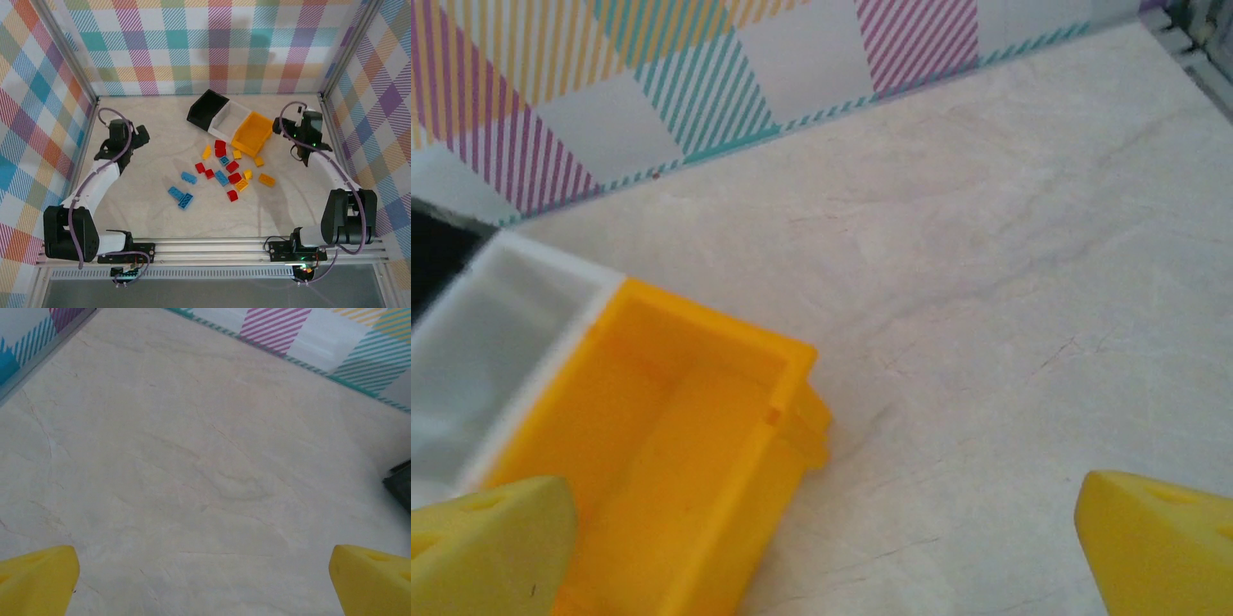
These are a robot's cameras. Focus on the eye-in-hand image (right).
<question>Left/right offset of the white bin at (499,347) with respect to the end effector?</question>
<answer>left 21.3 cm</answer>
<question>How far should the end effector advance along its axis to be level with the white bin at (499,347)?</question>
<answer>around 21.9 cm</answer>
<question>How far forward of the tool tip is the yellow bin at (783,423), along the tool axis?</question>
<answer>around 9.8 cm</answer>
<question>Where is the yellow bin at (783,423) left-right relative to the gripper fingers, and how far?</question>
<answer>left 1.6 cm</answer>
